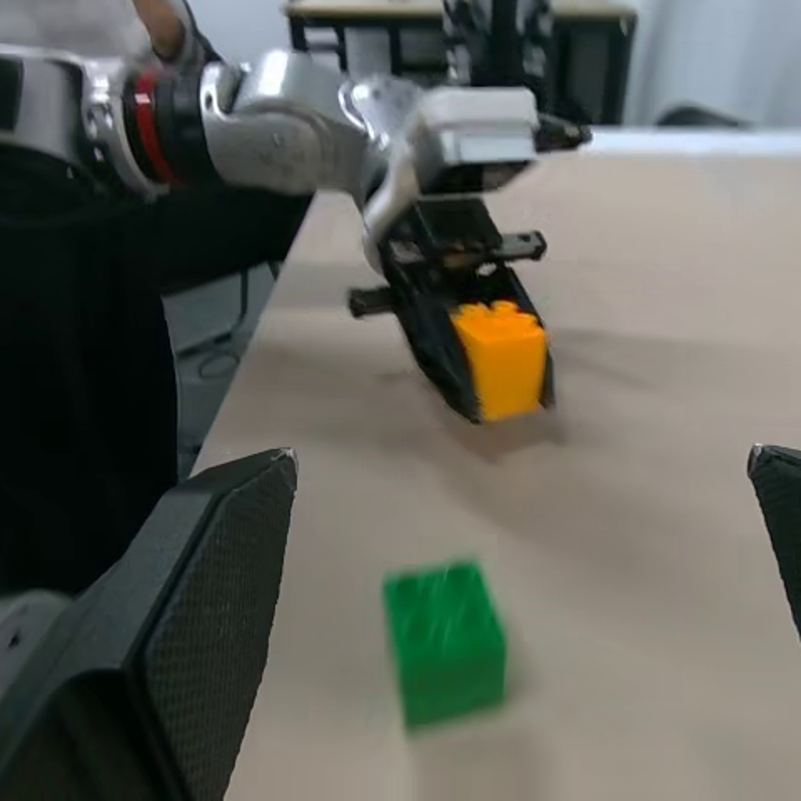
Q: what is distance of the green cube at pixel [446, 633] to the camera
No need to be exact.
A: Somewhere near 18 centimetres.
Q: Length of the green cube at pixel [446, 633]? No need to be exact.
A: About 4 centimetres, I think.
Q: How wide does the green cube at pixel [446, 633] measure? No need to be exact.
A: About 3 centimetres across.
